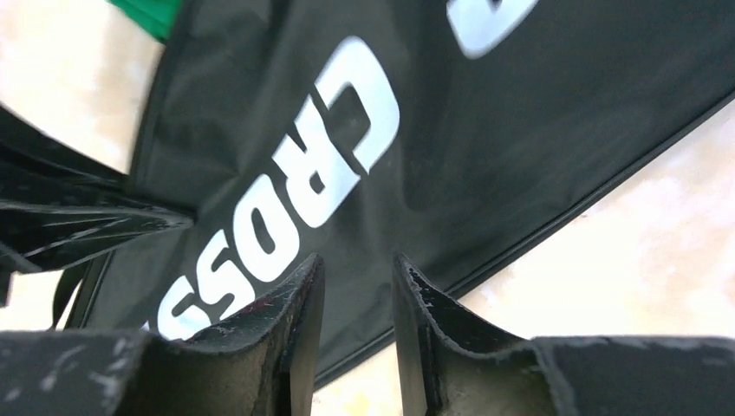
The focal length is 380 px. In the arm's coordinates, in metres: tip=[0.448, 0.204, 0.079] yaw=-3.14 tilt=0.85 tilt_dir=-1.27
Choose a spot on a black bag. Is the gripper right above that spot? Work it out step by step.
Black bag: pixel (368, 129)
Where the gripper would land: (393, 241)
Error right in the picture: about -0.010 m
Error up in the picture: about 0.059 m
Picture right, in the arm's axes = (cos(yaw), sin(yaw)) = (cos(-3.14), sin(-3.14)) = (-1.000, -0.002)
Picture up, in the arm's axes = (-sin(yaw), cos(yaw)) = (0.002, -1.000)
Move = error right * picture right + error up * picture up = -0.010 * (-1.000, -0.002) + 0.059 * (0.002, -1.000) = (0.010, -0.059) m
New position = tip + move = (0.448, 0.204) + (0.010, -0.059) = (0.458, 0.145) m
Distance to move = sqrt(0.010^2 + (-0.059)^2) = 0.060 m
Lined up (within 0.02 m)? 0.060 >= 0.02, so no
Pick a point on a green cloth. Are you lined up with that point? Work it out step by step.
Green cloth: pixel (157, 25)
Where the gripper would land: (393, 241)
Error right in the picture: about -0.153 m
Error up in the picture: about 0.130 m
Picture right, in the arm's axes = (cos(yaw), sin(yaw)) = (cos(-3.14), sin(-3.14)) = (-1.000, -0.002)
Picture up, in the arm's axes = (-sin(yaw), cos(yaw)) = (0.002, -1.000)
Move = error right * picture right + error up * picture up = -0.153 * (-1.000, -0.002) + 0.130 * (0.002, -1.000) = (0.153, -0.130) m
New position = tip + move = (0.448, 0.204) + (0.153, -0.130) = (0.601, 0.074) m
Distance to move = sqrt(0.153^2 + (-0.130)^2) = 0.201 m
Lined up (within 0.02 m)? 0.201 >= 0.02, so no
